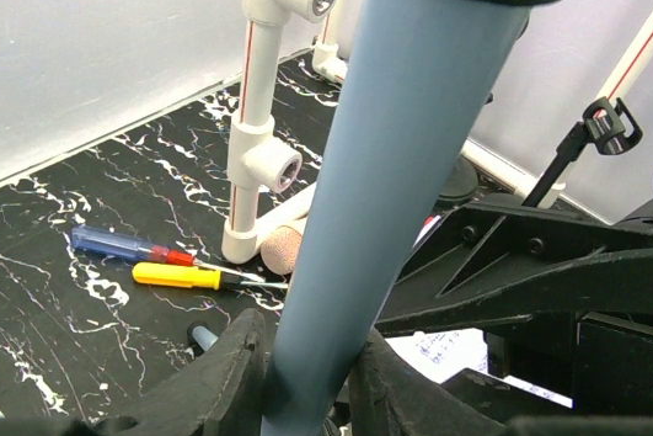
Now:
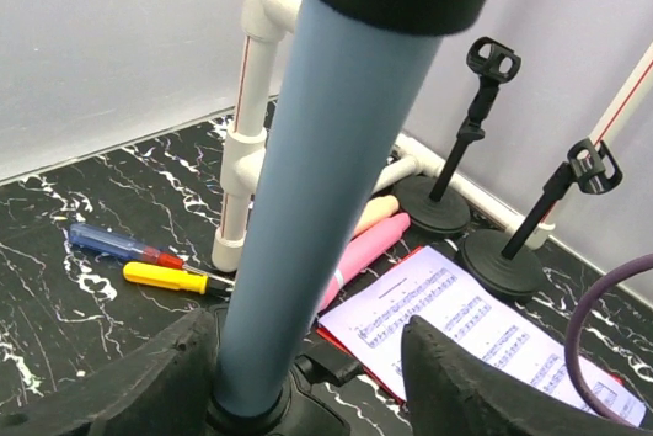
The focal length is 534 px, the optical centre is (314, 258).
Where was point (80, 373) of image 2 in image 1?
[103, 387]
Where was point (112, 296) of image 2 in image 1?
[124, 300]
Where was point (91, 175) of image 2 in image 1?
[84, 171]
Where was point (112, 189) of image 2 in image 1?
[108, 184]
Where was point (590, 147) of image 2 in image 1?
[608, 106]
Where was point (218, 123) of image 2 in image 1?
[209, 102]
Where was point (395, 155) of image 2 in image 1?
hidden
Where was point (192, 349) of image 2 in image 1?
on the gripper
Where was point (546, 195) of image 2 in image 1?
[560, 156]
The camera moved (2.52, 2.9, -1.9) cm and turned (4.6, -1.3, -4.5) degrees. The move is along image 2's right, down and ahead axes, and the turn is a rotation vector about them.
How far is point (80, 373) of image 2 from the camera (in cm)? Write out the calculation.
In image 1: (103, 387)
Lens distortion: small
Without the rotation = (103, 387) rotated by (-4.6, 1.3, 4.5) degrees = (101, 415)
Parallax in y = 415 − 373 = 42 px
Pixels from centre = 415 − 258 = 157 px
Depth = (focal length × move down − pixels from centre × move ahead) ÷ parallax = (534 × 2.9 − 157 × (-1.9)) ÷ 42 = (1548.6 − (-298.3)) ÷ 42 = 1846.9 ÷ 42 = 44.0 cm
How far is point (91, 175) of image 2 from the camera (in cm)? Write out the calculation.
In image 1: (84, 171)
Lens distortion: small
Without the rotation = (84, 171) rotated by (-4.6, 1.3, 4.5) degrees = (106, 198)
Parallax in y = 198 − 175 = 23 px
Pixels from centre = 198 − 258 = -60 px
Depth = (focal length × move down − pixels from centre × move ahead) ÷ parallax = (534 × 2.9 − (-60) × (-1.9)) ÷ 23 = (1548.6 − 114) ÷ 23 = 1434.6 ÷ 23 = 62.4 cm
